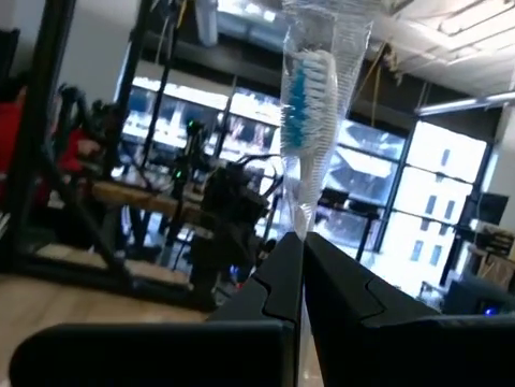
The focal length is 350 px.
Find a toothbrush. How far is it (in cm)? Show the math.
Pixel: (309, 112)
Edges: (281, 144), (331, 145)
Span in the image = √((331 - 281)² + (145 - 144)²) = 50 px
Physical span ≈ 1.6 cm
Distance = focal length · physical span / span in the image = 350 · 1.6 / 50 = 11.2 cm
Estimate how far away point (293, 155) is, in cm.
10.8
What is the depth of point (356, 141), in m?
4.835
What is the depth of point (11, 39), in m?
3.038
